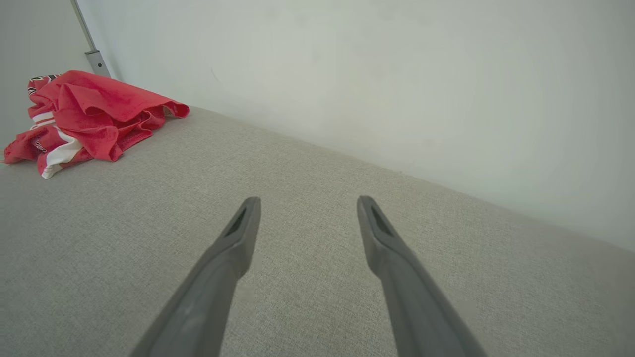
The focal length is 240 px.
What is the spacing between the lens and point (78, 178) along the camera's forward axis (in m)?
0.32

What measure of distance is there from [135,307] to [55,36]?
923 mm

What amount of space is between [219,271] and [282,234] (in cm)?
19.1

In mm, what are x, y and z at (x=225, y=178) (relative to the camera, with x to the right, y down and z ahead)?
(-126, -25, 328)

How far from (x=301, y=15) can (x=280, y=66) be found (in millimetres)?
110

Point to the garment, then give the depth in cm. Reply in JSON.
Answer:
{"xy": [89, 117], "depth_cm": 34.5}

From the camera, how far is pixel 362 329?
200mm

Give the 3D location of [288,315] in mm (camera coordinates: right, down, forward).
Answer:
(-25, 102, 206)

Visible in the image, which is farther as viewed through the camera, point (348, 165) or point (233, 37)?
point (233, 37)

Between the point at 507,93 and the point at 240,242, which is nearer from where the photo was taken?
the point at 240,242

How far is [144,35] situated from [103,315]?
2.557 ft

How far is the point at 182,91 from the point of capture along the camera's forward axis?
71.3 cm

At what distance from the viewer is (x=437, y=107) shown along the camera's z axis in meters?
0.43

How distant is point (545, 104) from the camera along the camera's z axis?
1.156 feet

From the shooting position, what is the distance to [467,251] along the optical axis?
0.865ft

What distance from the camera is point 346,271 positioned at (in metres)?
0.24

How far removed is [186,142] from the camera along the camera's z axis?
395 millimetres

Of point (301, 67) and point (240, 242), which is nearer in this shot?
point (240, 242)
